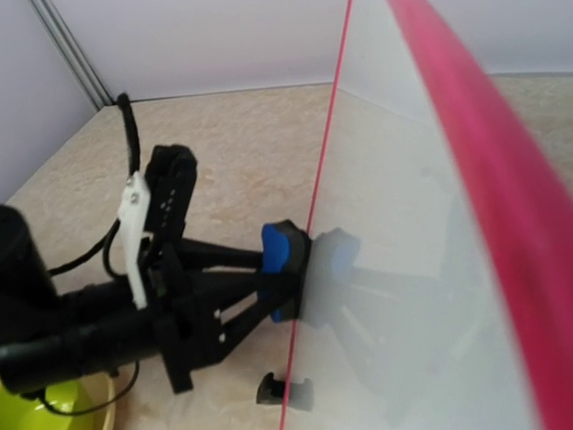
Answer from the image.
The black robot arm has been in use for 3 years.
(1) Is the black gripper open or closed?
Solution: Closed around an object
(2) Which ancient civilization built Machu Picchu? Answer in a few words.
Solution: The Inca
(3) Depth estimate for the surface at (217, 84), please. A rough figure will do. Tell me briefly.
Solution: Maybe 808 millimetres.
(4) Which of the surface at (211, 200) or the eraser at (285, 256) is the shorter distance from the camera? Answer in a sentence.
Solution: The eraser at (285, 256) is in front.
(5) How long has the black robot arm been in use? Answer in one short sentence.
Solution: The black robot arm has been in use for 3 years.
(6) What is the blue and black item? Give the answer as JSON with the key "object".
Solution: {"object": "eraser"}
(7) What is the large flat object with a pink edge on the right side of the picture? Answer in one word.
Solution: Whiteboard
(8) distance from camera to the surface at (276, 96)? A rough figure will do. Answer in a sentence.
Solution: That's 651 millimetres.
